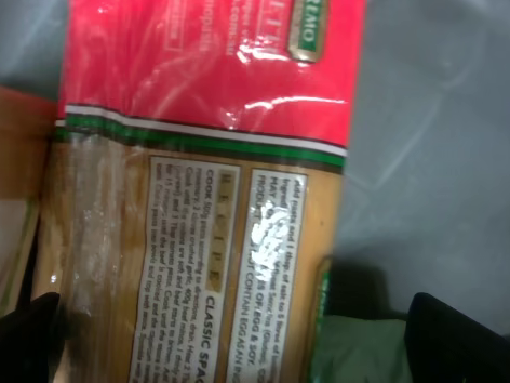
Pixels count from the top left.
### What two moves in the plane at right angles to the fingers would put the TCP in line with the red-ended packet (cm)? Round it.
1 centimetre to the left / 4 centimetres up

